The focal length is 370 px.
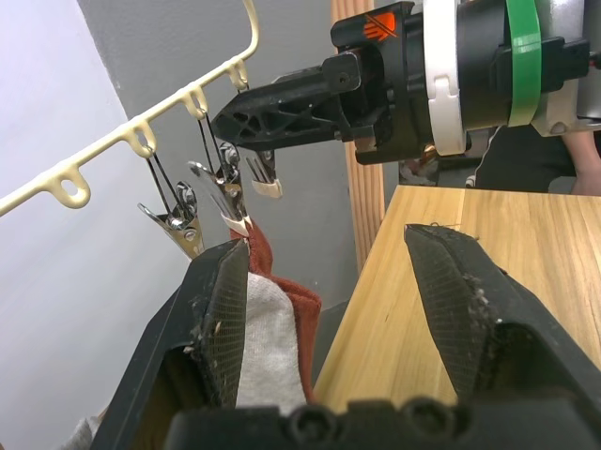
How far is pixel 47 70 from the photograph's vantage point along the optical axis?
723 millimetres

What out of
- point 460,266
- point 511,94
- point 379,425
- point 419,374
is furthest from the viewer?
point 419,374

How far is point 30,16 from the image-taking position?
681 millimetres

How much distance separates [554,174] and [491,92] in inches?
36.42

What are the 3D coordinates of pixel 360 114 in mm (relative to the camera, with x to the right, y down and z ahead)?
(23, -44, 153)

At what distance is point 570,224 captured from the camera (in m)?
0.429

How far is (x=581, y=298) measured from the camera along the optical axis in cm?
34.3

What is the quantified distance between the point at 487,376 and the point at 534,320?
14 mm

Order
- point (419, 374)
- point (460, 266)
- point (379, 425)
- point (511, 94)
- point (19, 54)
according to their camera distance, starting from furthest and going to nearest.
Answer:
point (19, 54), point (419, 374), point (511, 94), point (460, 266), point (379, 425)

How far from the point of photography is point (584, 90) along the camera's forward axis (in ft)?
0.419

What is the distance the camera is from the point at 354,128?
0.153 metres

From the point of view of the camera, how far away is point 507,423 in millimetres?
48

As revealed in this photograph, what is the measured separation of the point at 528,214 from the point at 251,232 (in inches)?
16.18

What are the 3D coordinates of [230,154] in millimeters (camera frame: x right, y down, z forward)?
(-34, -31, 173)

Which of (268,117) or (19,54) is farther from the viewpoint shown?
(19,54)

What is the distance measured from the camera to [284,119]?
162 millimetres

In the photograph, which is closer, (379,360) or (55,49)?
(379,360)

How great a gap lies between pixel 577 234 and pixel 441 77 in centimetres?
38.7

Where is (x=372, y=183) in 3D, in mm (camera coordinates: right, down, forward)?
(85, -48, 467)

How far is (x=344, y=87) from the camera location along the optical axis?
0.461 feet

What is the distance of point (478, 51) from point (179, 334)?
0.429 ft

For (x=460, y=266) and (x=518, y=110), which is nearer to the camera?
(x=460, y=266)
